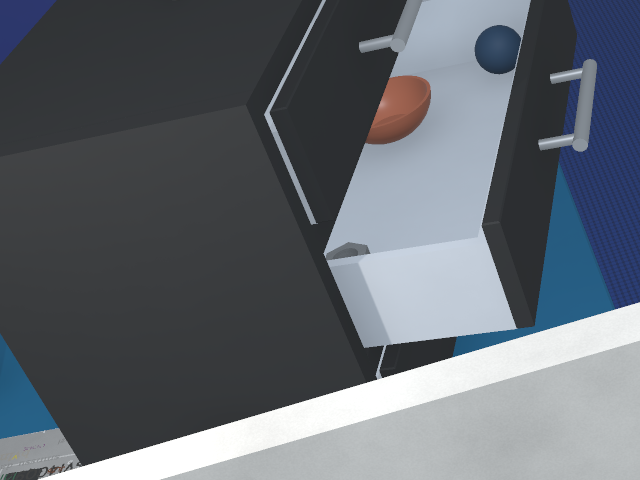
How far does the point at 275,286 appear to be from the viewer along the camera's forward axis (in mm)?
807

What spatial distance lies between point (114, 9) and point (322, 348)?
1.056 feet

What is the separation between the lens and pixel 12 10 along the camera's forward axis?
163.2cm

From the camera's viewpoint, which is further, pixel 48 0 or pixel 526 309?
pixel 48 0

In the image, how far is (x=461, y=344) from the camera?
1026 millimetres

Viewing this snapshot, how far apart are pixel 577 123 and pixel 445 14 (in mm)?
266

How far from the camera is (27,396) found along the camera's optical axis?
3.908ft

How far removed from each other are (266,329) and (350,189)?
0.238 metres

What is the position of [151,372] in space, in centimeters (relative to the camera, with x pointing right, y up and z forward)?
(-11.9, -9.3, 88.2)

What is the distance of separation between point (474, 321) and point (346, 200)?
0.768 ft

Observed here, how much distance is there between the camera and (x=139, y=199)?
0.789 metres

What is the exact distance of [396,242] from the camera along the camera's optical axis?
3.109ft

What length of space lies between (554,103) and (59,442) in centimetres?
50.2

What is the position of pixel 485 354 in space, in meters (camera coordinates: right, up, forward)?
(0.058, -0.040, 0.443)

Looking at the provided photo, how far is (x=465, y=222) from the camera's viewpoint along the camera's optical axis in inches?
36.89

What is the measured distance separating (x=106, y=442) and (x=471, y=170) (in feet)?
1.158

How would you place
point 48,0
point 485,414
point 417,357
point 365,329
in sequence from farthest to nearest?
1. point 48,0
2. point 417,357
3. point 365,329
4. point 485,414

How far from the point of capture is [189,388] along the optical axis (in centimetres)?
88.2

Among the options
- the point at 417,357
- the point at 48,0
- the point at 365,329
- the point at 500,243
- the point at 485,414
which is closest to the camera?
the point at 485,414

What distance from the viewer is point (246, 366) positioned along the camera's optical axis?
2.810ft

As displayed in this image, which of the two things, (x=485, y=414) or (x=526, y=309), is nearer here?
(x=485, y=414)

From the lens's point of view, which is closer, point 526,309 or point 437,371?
point 437,371

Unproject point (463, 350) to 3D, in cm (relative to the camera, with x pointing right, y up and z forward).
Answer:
(11.7, -9.0, 101.9)
